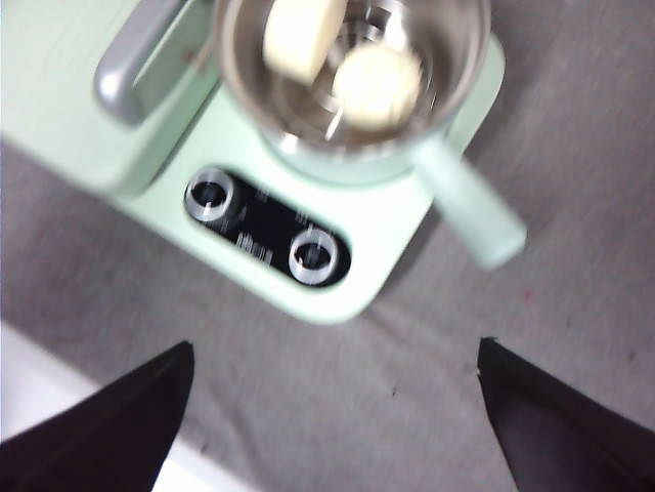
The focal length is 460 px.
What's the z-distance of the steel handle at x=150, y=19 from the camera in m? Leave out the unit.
0.284

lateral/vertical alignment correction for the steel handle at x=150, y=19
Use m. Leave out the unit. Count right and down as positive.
[-0.114, -0.098]

